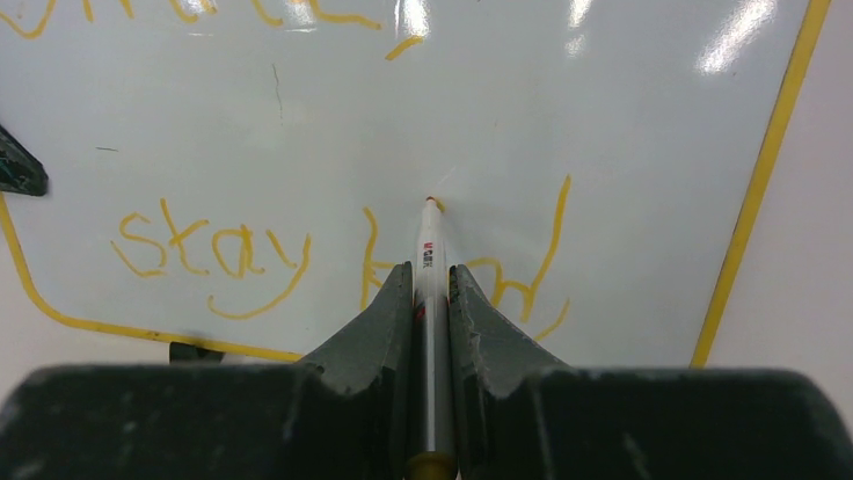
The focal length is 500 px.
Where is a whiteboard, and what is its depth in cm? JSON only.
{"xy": [254, 87], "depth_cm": 20.9}
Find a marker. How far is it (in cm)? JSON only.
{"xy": [431, 465], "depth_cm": 8.0}
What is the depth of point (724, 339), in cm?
29.3
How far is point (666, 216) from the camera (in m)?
0.205
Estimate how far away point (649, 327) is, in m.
0.227
